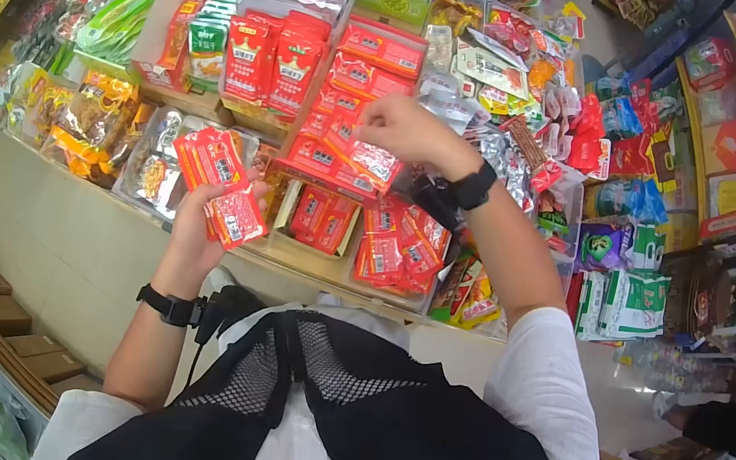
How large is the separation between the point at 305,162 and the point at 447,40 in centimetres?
45.9

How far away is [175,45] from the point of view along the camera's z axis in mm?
496

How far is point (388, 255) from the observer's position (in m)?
0.594

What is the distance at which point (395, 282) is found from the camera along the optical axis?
60.7 centimetres

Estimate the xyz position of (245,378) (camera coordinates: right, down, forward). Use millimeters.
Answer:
(-112, 150, 304)

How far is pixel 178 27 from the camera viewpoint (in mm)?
480

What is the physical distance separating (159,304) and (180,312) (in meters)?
0.027

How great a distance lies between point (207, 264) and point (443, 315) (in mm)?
423

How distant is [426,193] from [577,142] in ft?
1.766

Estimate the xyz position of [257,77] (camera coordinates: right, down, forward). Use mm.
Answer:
(-156, -220, 448)

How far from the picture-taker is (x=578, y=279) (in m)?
1.451

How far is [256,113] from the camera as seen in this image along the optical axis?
1.649ft

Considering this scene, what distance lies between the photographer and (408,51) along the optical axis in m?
0.536

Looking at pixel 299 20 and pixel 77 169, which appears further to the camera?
pixel 77 169

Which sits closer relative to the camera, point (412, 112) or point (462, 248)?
point (412, 112)

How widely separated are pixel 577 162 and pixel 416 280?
455 mm

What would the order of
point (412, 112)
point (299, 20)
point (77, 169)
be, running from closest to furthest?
point (412, 112) < point (299, 20) < point (77, 169)

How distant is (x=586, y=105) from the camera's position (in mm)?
692

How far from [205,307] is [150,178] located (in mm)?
273

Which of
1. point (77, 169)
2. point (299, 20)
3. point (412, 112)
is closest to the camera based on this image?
point (412, 112)

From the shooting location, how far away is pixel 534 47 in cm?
74.2

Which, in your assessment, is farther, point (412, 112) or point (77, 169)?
point (77, 169)

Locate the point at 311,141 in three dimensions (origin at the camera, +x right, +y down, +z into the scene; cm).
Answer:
(-8.4, -13.3, 50.3)
